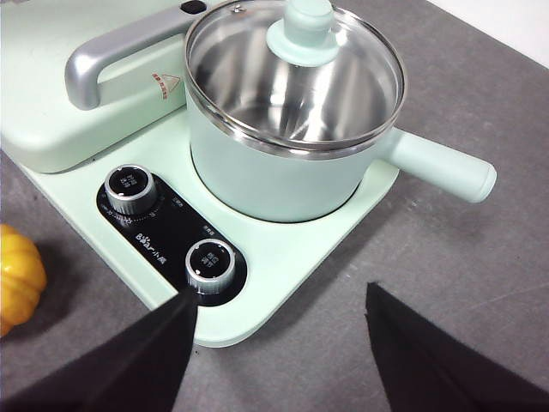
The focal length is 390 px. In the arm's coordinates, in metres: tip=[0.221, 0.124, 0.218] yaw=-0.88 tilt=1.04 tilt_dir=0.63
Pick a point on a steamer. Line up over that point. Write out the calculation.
Steamer: at (283, 164)
Going straight down, the gripper lands: below the image
Error right in the image ≈ 0.007 m
Error up in the image ≈ 0.118 m
Image right, in the arm's axes = (cos(yaw), sin(yaw)) = (cos(-0.88), sin(-0.88)) = (0.637, -0.771)
Image up, in the arm's axes = (-sin(yaw), cos(yaw)) = (0.771, 0.637)
Move = error right × image right + error up × image up = 0.007 × (0.637, -0.771) + 0.118 × (0.771, 0.637) = (0.095, 0.070) m
Target = tip + move = (0.221, 0.124) + (0.095, 0.070) = (0.316, 0.194) m
Distance to move = √(0.095² + 0.070²) = 0.118 m
Lined up already (within 0.02 m)? 0.118 ≥ 0.02, so no
